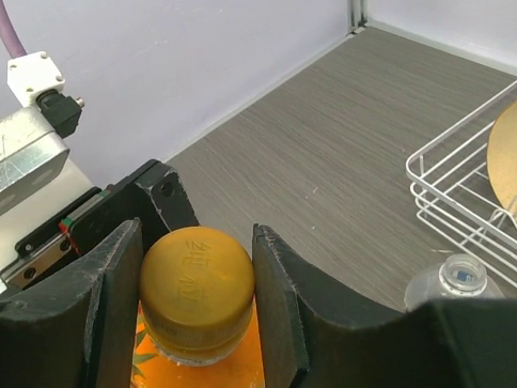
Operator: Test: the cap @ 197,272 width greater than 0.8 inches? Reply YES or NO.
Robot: YES
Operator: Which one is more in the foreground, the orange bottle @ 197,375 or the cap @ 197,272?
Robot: The cap
